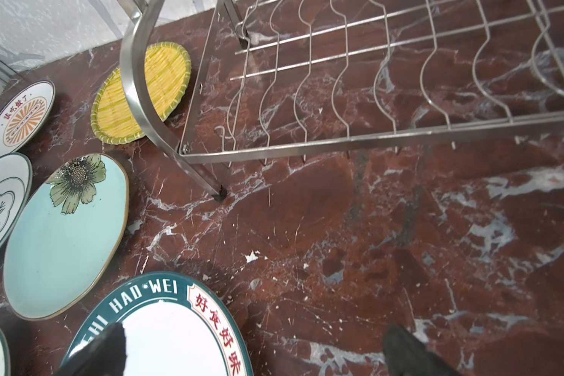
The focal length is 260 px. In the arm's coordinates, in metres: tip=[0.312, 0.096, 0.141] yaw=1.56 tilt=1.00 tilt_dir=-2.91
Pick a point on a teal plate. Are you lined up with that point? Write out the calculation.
Teal plate: pixel (188, 372)
Spot straight below the gripper: (308, 335)
Gap right in the image ≈ -0.106 m
Gap up in the image ≈ -0.026 m
Image right, in the arm's axes = (cos(yaw), sin(yaw)) = (cos(1.56), sin(1.56)) = (0.011, 1.000)
Image up, in the arm's axes = (-sin(yaw), cos(yaw)) = (-1.000, 0.011)
Move = gap right × image right + gap up × image up = -0.106 × (0.011, 1.000) + (-0.026) × (-1.000, 0.011) = (0.025, -0.106) m
Goal = tip + move = (0.312, 0.096) + (0.025, -0.106) = (0.337, -0.010) m
Length of the move = √(0.025² + (-0.106)²) = 0.109 m
Lined up (within 0.02 m)? 0.109 ≥ 0.02, so no
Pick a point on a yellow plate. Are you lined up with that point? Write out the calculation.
Yellow plate: pixel (168, 66)
Spot straight below the gripper: (308, 335)
Gap right in the image ≈ -0.174 m
Gap up in the image ≈ 0.346 m
Image right, in the arm's axes = (cos(yaw), sin(yaw)) = (cos(1.56), sin(1.56)) = (0.011, 1.000)
Image up, in the arm's axes = (-sin(yaw), cos(yaw)) = (-1.000, 0.011)
Move = gap right × image right + gap up × image up = -0.174 × (0.011, 1.000) + 0.346 × (-1.000, 0.011) = (-0.348, -0.170) m
Goal = tip + move = (0.312, 0.096) + (-0.348, -0.170) = (-0.036, -0.074) m
Length of the move = √((-0.348)² + (-0.170)²) = 0.387 m
Lined up (within 0.02 m)? 0.387 ≥ 0.02, so no
